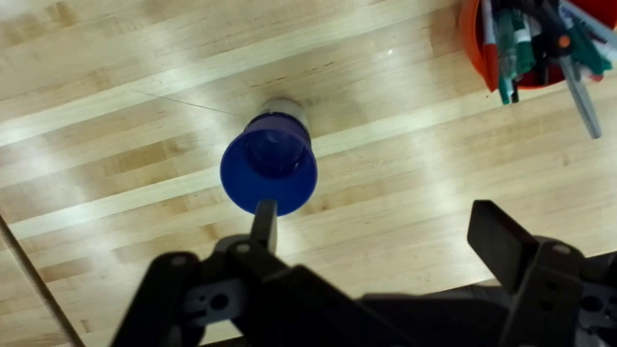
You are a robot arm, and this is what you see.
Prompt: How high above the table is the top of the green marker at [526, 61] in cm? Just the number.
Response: 8.3

